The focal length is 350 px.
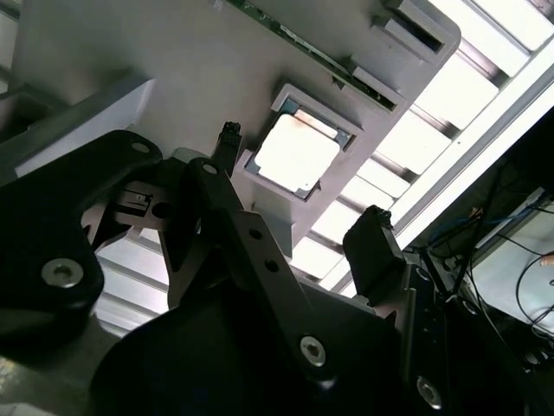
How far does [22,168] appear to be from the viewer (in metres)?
0.106

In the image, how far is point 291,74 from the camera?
0.202 metres

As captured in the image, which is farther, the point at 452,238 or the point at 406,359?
the point at 452,238

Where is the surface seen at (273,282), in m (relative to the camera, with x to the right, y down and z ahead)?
(-0.001, 0.016, 0.074)

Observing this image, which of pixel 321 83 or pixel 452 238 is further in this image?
pixel 452 238

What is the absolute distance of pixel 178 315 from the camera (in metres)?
0.067

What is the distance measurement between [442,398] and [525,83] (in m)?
0.219

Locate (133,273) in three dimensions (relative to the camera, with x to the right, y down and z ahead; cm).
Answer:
(-12.5, 5.9, 30.2)

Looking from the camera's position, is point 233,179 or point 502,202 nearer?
point 233,179

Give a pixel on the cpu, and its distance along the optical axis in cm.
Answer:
(293,153), 21.4 cm

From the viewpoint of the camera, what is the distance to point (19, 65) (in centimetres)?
20.4

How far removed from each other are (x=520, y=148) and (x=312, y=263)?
1.065 meters

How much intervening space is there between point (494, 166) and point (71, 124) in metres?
1.316

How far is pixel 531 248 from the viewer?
1163 mm

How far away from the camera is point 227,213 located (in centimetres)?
9.0

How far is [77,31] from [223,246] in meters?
0.182

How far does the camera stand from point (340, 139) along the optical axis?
21.3cm

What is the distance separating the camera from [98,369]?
5.6 cm
